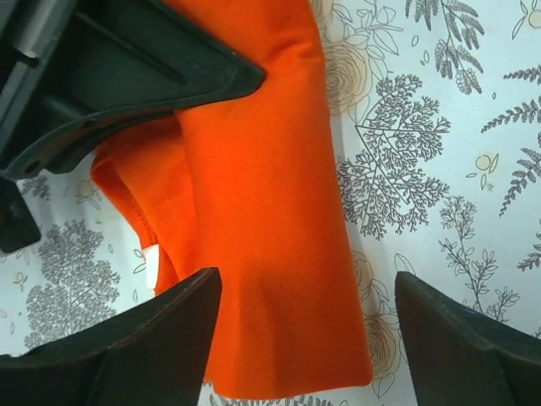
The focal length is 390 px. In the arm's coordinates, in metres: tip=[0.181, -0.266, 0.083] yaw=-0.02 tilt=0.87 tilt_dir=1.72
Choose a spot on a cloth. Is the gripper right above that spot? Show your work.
Cloth: at (241, 198)
Where the gripper would land: (319, 270)
Gap right in the picture ≈ -0.036 m
Gap up in the picture ≈ 0.032 m
Picture right, in the arm's axes = (cos(yaw), sin(yaw)) = (cos(-0.02), sin(-0.02)) = (1.000, -0.020)
Picture up, in the arm's axes = (-sin(yaw), cos(yaw)) = (0.020, 1.000)
Move = gap right × picture right + gap up × picture up = -0.036 × (1.000, -0.020) + 0.032 × (0.020, 1.000) = (-0.035, 0.033) m
Target = tip + move = (0.181, -0.266) + (-0.035, 0.033) = (0.146, -0.233) m
Distance to move = √((-0.035)² + 0.033²) = 0.048 m
Lined up (within 0.02 m)? 0.048 ≥ 0.02, so no
